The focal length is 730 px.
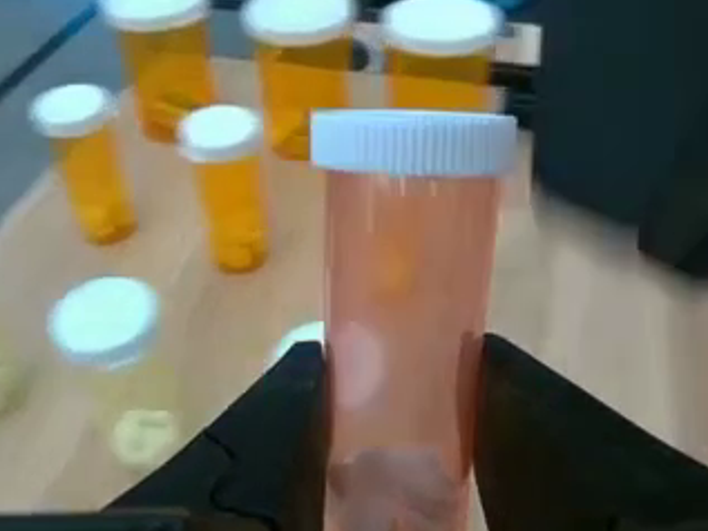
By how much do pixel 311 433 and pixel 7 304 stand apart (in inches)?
8.94

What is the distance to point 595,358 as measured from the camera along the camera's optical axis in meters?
0.437

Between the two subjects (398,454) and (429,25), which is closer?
(398,454)

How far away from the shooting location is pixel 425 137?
0.079 metres

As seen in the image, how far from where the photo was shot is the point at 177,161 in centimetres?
33.4

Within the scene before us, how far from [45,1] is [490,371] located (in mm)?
3158

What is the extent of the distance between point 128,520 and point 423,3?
28.9cm

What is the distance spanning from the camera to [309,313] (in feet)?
0.869

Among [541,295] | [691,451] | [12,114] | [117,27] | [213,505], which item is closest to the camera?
[213,505]

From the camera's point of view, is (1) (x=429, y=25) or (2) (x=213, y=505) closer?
(2) (x=213, y=505)

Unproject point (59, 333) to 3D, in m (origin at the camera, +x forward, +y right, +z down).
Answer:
(0.179, -0.074, 0.017)

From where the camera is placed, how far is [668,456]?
0.070 meters

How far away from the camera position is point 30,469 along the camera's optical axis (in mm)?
219

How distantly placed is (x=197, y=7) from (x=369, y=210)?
258mm

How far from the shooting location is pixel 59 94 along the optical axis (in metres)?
0.263

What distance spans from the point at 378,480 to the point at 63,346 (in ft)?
0.370

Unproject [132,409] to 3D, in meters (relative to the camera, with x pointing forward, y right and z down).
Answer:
(0.211, -0.065, 0.042)

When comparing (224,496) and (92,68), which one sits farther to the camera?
(92,68)

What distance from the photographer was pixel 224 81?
38.5 centimetres

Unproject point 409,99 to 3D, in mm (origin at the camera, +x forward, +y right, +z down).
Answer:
(298, 23, -69)

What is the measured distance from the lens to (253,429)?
7.5 centimetres

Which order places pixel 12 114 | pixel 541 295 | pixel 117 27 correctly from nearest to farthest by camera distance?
1. pixel 117 27
2. pixel 541 295
3. pixel 12 114

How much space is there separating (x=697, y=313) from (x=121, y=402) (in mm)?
381
